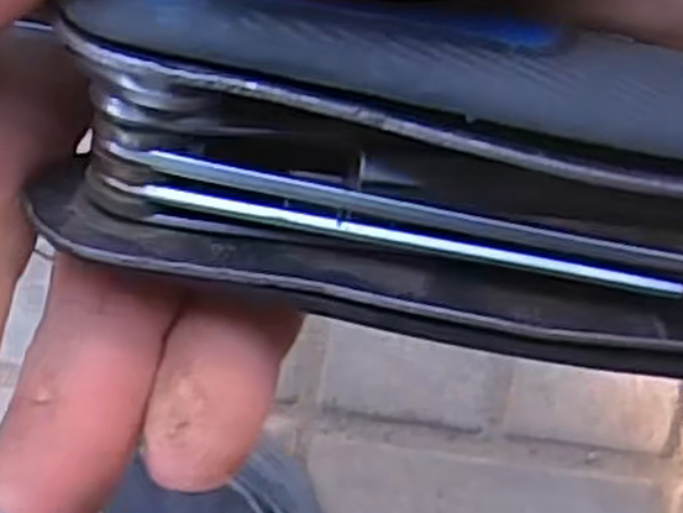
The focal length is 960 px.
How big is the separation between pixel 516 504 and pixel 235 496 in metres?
0.161

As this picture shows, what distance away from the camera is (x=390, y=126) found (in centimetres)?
9.9

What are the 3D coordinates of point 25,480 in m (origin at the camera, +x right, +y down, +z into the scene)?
(-0.035, 0.024, 0.105)

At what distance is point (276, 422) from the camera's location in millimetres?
517

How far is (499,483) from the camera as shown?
531 mm

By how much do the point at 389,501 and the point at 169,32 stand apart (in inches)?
18.28

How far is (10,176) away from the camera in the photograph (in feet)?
0.360

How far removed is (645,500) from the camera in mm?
529

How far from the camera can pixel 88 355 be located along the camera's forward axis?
112mm

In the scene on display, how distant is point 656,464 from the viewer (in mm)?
526

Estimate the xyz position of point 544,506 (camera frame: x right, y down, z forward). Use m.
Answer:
(0.107, 0.132, 0.531)

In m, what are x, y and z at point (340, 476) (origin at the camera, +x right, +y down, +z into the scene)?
(-0.002, 0.119, 0.534)

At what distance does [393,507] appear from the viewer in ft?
1.741

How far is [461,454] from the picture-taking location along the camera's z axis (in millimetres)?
530
